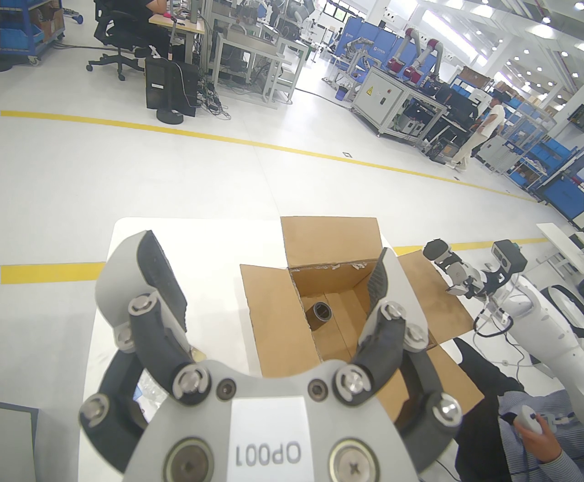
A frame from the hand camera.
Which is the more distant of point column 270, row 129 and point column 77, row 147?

Point column 270, row 129.

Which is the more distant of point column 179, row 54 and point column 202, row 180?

Point column 179, row 54.

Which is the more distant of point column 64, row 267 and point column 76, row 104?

Point column 76, row 104.

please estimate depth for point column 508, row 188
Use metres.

Roughly 5.49 meters.

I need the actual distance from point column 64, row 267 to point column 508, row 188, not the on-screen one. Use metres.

Roughly 8.68 meters.

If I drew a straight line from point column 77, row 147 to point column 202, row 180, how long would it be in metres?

Roughly 0.92 meters.

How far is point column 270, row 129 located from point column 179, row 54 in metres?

Roughly 1.28 meters.

